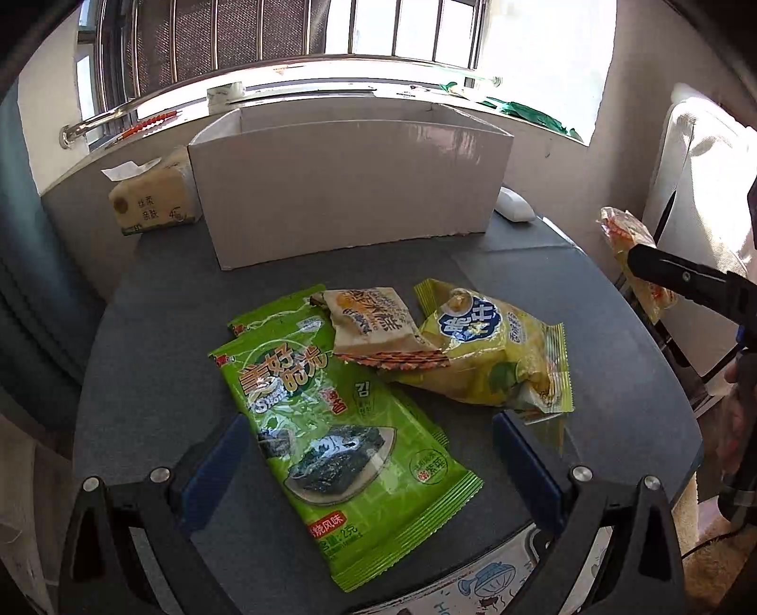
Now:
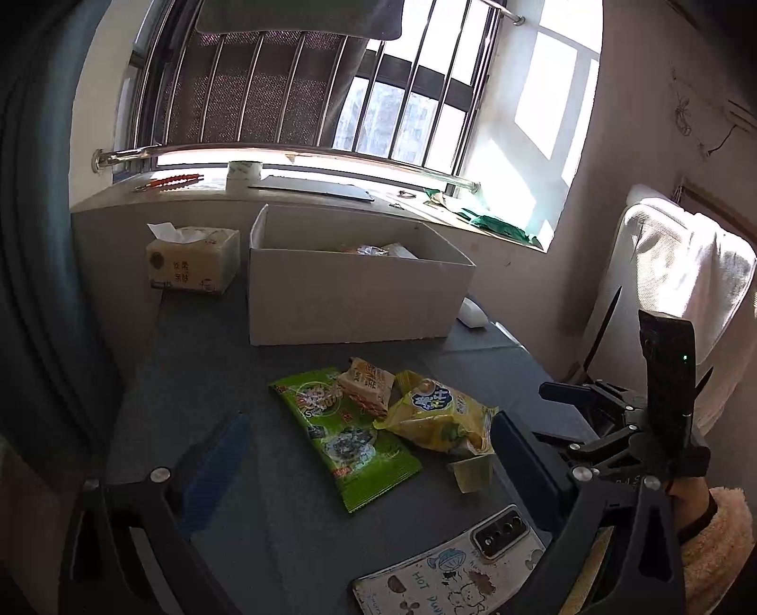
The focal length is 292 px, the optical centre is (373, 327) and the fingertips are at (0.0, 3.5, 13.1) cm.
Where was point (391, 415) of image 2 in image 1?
[407, 357]
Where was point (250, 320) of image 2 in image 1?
[212, 239]
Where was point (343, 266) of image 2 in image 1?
[324, 144]
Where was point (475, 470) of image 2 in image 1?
[543, 434]
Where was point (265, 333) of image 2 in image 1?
[237, 252]
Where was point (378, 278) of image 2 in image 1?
[379, 160]
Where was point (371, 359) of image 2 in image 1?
[376, 273]
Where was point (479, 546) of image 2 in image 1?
[538, 555]
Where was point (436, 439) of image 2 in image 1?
[482, 389]
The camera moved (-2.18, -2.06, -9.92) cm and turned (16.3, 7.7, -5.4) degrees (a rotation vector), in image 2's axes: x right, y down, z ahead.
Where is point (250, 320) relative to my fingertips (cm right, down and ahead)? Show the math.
Match in image 1: (212, 239)
Lens distortion: too large to triangulate
Depth ≈ 30.1 cm
Right of the camera ≈ -13.5 cm
Down from the camera ≈ -0.8 cm
Offset = (right, down, depth) − fingertips = (-13.5, -0.8, 30.1) − (0.0, 3.5, 13.1) = (-13.5, -4.3, 17.0) cm
Between the fingers? no
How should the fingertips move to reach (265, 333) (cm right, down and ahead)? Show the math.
Match in image 1: (237, 252)
Lens distortion: too large to triangulate
Depth ≈ 31.9 cm
Right of the camera ≈ -12.3 cm
Down from the camera ≈ 0.7 cm
Offset = (right, down, depth) − fingertips = (-12.3, 0.7, 31.9) − (0.0, 3.5, 13.1) = (-12.3, -2.8, 18.8) cm
Between the fingers? no
